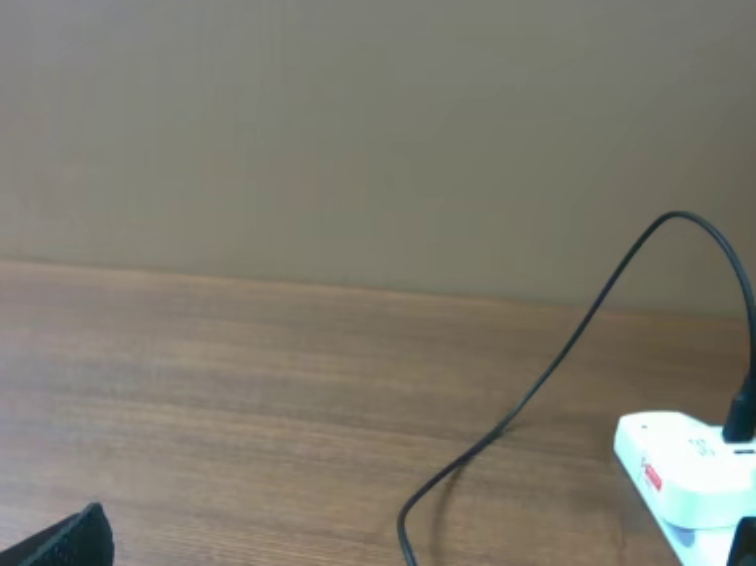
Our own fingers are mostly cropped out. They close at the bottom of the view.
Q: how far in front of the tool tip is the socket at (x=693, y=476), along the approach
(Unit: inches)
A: 7.0 inches
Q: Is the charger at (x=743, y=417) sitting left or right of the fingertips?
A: Right
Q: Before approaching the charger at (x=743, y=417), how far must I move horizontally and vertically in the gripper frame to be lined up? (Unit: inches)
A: Right by 6.4 inches, down by 4.5 inches
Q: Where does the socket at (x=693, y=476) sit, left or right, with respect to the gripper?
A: Right
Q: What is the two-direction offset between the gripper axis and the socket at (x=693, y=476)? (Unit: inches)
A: Right by 5.2 inches, down by 5.1 inches
